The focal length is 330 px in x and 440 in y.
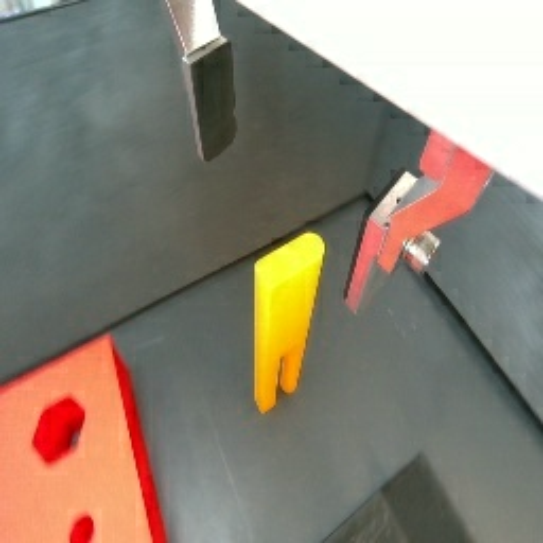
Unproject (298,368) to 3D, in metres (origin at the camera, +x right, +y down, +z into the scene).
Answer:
(0.027, 0.059, 0.270)

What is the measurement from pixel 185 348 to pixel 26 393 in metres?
0.125

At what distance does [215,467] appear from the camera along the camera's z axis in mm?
270

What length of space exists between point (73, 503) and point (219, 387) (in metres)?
0.126

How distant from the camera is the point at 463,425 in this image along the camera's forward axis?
0.953ft

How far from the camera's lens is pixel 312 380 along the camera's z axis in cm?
30.6

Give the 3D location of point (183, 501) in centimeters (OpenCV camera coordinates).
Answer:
(-6.4, 13.6, 25.9)

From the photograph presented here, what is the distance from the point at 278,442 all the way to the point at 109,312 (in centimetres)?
18.3

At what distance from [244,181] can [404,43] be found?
0.293 meters

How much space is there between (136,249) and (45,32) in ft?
0.496

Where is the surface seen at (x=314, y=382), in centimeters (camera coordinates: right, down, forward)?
(4.6, 7.7, 30.5)

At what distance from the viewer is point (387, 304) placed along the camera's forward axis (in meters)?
0.344

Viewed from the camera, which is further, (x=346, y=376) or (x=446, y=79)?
(x=346, y=376)

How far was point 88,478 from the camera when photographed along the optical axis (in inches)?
8.61

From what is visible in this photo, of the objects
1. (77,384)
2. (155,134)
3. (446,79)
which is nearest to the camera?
(446,79)

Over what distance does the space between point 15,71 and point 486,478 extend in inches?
18.13

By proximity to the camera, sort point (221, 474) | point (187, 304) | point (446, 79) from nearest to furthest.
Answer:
1. point (446, 79)
2. point (221, 474)
3. point (187, 304)

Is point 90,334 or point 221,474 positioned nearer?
point 221,474

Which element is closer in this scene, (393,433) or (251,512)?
(251,512)

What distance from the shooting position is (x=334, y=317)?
336 millimetres

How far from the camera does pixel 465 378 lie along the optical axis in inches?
12.19

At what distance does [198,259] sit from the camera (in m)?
0.340

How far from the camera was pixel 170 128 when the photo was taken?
0.314m
